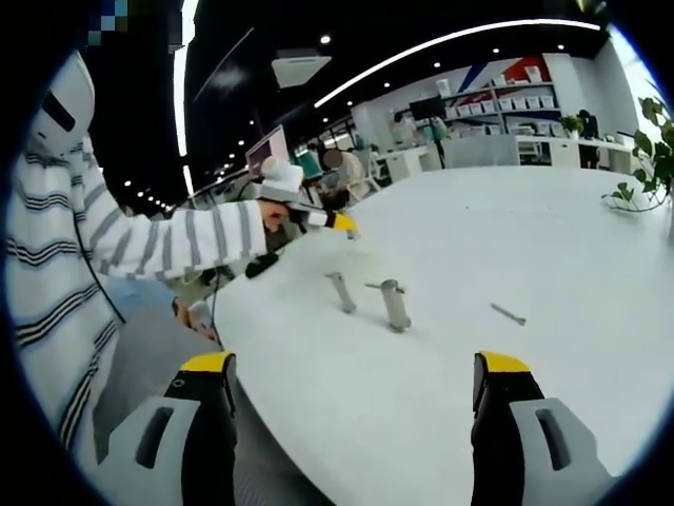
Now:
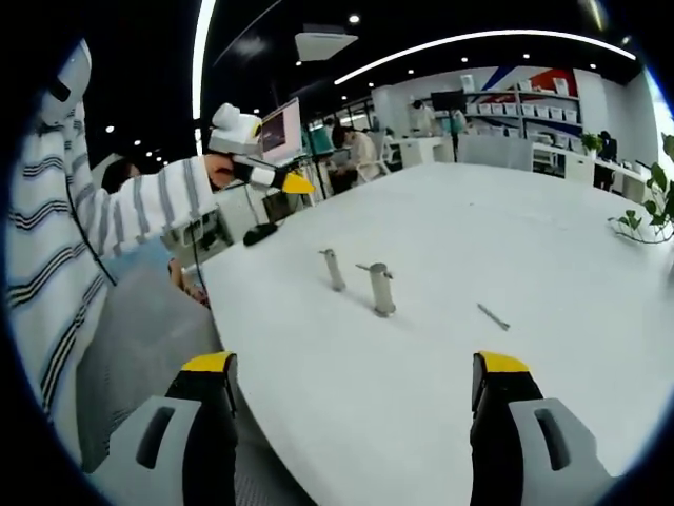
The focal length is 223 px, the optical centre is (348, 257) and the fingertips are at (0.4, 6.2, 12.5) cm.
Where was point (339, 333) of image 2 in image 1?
[357, 354]
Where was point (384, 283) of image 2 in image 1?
[397, 298]
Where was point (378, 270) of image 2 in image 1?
[389, 286]
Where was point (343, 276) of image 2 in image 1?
[353, 297]
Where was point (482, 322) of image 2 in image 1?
[497, 320]
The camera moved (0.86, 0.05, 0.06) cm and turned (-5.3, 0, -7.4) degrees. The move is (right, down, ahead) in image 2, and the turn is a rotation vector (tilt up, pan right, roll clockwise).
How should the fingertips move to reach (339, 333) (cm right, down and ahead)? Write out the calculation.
Same point in image 1: (357, 354)
Lens distortion: small
With the camera's turn undone = (357, 354) rotated by (5.3, 0, 7.4) degrees = (346, 331)
Shift in x = 346 − 339 = 7 px, too small to triangulate
Estimated depth ≈ 24.9 cm
Right of the camera ≈ -1.0 cm
Down from the camera ≈ 8.9 cm
Offset = (right, down, depth) − fingertips = (-1.0, 8.9, 24.9) − (0.4, 6.2, 12.5) = (-1.4, 2.7, 12.4) cm
Would closing now pinch that exact spot? no
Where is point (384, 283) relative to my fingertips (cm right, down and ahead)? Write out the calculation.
Same point in image 1: (397, 298)
Lens distortion: small
With the camera's turn undone = (397, 298) rotated by (5.3, 0, 7.4) degrees = (392, 283)
Shift in x = 392 − 384 = 8 px, too small to triangulate
Estimated depth ≈ 23.3 cm
Right of the camera = (x − centre x) × depth ÷ focal length = (384 − 348) × 23.3 ÷ 223 = 3.8 cm
Down from the camera = (y − centre y) × depth ÷ focal length = (283 − 257) × 23.3 ÷ 223 = 2.7 cm
Offset = (right, down, depth) − fingertips = (3.8, 2.7, 23.3) − (0.4, 6.2, 12.5) = (3.4, -3.5, 10.8) cm
Would closing now pinch that exact spot? no
